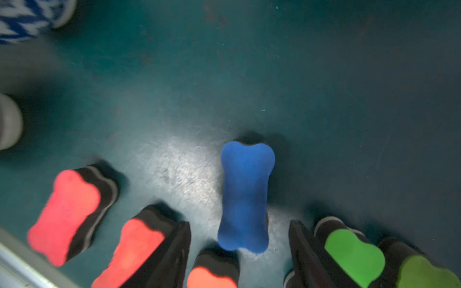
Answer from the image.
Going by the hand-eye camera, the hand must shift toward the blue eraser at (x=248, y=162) up.
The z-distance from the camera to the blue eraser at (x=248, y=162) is 4 in.
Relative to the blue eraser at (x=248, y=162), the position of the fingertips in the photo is lower.
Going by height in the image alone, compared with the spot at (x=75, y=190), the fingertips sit lower.
